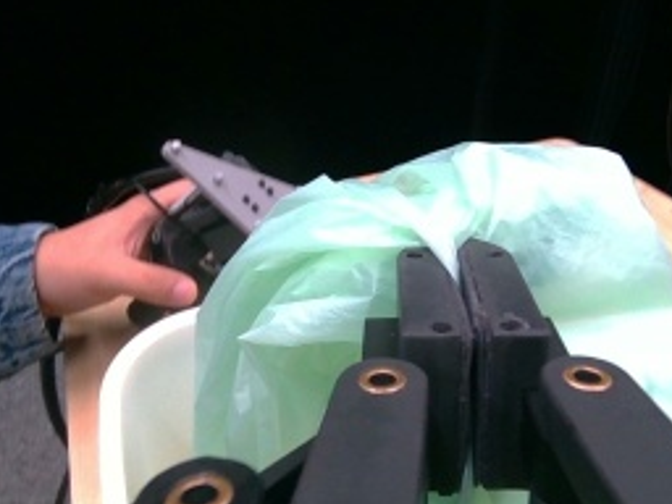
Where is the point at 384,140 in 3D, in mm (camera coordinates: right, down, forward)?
(126, -286, 1451)

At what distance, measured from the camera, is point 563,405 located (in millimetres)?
62

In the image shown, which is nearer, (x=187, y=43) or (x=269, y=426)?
(x=269, y=426)

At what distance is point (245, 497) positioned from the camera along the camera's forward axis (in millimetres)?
55

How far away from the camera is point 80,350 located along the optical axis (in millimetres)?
431

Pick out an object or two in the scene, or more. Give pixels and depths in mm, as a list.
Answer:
- green bag (528,224): 123 mm

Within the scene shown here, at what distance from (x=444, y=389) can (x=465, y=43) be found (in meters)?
1.44

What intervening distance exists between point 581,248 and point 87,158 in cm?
122.4

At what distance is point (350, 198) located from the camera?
135 mm

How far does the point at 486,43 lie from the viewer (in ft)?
4.58

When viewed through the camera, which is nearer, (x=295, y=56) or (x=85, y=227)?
(x=85, y=227)

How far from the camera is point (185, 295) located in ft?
1.17

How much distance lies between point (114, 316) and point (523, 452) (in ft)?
1.41

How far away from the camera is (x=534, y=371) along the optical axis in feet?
0.25

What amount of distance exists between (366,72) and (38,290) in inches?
43.04

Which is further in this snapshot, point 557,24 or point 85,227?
point 557,24

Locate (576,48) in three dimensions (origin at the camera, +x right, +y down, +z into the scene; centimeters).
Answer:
(65.2, -55.4, 147.4)

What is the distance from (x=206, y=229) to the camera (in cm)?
35.5
